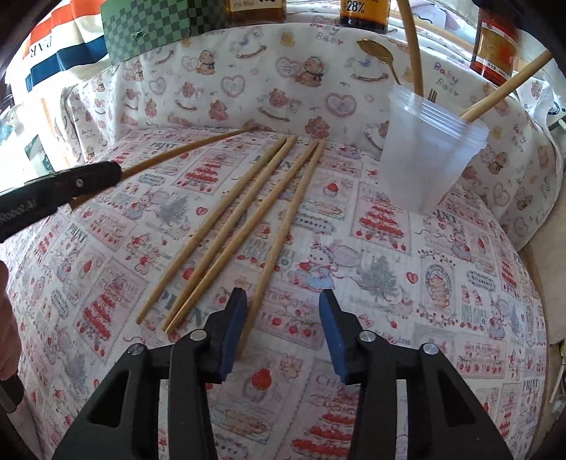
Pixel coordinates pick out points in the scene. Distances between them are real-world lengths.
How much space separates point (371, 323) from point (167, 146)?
11.97 inches

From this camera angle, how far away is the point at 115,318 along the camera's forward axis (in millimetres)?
113

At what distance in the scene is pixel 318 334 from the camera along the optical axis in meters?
0.116

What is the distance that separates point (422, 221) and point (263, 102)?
21.8cm

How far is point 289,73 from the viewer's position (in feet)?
0.611

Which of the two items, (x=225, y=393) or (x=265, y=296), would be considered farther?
(x=265, y=296)

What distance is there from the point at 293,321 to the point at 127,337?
11.2cm

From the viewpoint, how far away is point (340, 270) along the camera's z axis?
0.142m

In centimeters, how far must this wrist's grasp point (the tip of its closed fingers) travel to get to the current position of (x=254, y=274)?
2.6

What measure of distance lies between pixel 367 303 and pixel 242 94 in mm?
257

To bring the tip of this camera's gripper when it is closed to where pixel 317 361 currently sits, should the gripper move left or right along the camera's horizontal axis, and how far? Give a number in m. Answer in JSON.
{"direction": "right", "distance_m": 0.018}

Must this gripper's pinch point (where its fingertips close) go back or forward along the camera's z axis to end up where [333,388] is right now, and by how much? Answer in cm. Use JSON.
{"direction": "back", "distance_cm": 3.3}

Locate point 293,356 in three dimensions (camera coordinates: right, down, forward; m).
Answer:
(0.006, 0.066, 0.109)

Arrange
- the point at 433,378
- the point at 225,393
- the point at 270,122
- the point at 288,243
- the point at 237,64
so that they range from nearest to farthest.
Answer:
1. the point at 433,378
2. the point at 225,393
3. the point at 288,243
4. the point at 237,64
5. the point at 270,122

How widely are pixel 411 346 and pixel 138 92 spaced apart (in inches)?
17.88

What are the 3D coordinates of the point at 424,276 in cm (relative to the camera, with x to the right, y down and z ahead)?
(10.7, 2.9, 13.8)

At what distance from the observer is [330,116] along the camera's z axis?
0.714ft

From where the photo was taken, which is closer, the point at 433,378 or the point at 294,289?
the point at 433,378

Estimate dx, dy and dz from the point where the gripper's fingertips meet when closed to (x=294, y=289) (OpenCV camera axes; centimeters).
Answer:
(0.6, -0.4, 0.4)

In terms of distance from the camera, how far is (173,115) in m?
0.260

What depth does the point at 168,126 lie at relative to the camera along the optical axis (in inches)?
10.89

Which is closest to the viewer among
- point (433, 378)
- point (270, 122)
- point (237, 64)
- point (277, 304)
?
point (433, 378)

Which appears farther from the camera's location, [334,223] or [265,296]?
[334,223]

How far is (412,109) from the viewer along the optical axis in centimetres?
11.4

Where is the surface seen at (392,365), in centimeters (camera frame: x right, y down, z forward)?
(3.7, 4.3, 5.8)

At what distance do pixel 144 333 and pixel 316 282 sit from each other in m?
0.119

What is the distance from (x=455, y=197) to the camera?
198 millimetres
